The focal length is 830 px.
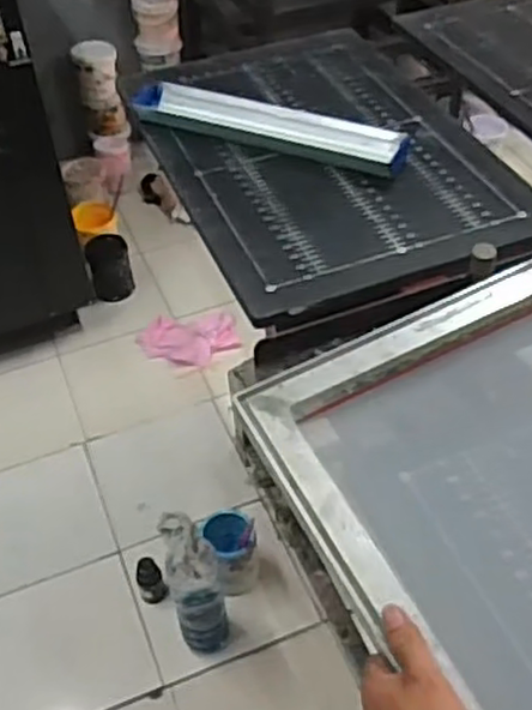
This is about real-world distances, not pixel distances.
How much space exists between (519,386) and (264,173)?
0.452 metres

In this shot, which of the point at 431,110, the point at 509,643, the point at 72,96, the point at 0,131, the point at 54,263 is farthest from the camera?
the point at 72,96

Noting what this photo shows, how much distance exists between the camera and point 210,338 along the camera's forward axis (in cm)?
188.5

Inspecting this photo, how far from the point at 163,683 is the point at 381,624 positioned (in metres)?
0.992

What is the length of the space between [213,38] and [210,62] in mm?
1159

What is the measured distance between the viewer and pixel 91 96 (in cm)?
225.3

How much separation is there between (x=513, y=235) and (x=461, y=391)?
0.235 m

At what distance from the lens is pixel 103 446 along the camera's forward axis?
5.837 ft

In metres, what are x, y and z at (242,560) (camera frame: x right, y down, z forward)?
(-0.042, 0.368, 1.485)

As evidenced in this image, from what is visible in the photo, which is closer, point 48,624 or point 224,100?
point 224,100

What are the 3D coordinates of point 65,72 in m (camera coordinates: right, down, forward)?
(-0.549, -0.771, 2.279)

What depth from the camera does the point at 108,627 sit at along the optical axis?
149.1cm

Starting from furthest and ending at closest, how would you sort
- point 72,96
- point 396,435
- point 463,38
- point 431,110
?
point 72,96
point 463,38
point 431,110
point 396,435

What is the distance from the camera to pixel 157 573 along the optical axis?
1.470m

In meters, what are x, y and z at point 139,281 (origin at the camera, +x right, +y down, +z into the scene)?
(-0.320, -0.186, 2.105)

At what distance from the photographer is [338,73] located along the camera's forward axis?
121.8cm

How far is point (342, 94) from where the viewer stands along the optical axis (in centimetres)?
118.6

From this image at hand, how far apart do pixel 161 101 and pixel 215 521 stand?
2.516ft

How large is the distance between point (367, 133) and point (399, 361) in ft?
1.494

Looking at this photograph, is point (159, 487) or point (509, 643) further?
point (159, 487)

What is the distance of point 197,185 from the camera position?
1040mm

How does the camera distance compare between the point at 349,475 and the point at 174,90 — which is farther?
the point at 174,90

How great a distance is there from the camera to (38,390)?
187.6 cm
